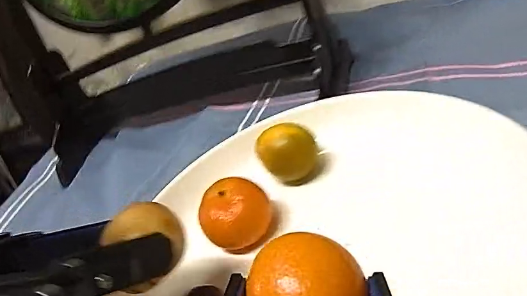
Measured against the yellow-green fruit at 288,149, the white plate at 441,195 falls to the right in the image.
Looking at the image, the yellow-green fruit at 288,149 is positioned relative to the white plate at 441,195 in this vertical direction: up.
